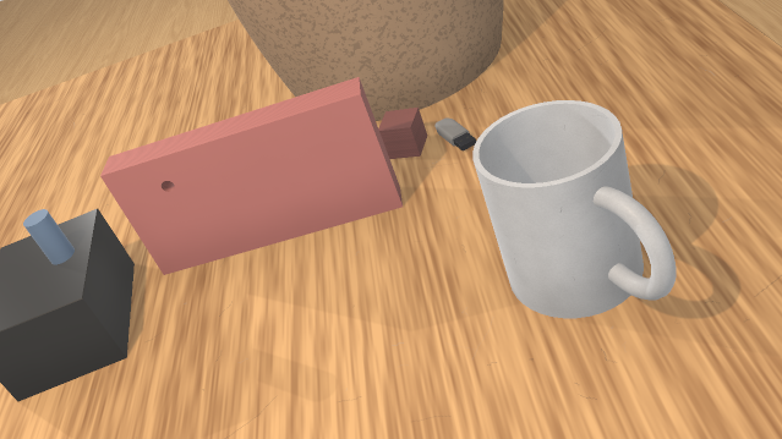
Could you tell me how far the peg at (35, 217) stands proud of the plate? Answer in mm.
33 millimetres.
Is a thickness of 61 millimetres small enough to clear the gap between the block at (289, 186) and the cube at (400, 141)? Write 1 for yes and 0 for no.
0
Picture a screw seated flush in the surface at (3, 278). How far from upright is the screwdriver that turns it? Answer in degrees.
0°.
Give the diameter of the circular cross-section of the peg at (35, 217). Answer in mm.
16 millimetres.
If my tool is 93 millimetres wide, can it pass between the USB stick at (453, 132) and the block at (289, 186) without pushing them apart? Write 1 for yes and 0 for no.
0
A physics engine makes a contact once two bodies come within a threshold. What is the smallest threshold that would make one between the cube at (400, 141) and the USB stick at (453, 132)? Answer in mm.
7 millimetres.
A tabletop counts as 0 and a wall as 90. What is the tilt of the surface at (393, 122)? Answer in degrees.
1°.
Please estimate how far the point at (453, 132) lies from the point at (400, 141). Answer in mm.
37 millimetres.
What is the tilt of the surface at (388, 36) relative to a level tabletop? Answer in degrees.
81°.
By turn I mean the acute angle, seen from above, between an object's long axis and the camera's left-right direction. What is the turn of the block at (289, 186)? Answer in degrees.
4°.
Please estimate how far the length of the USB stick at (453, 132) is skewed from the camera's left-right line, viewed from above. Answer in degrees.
65°.
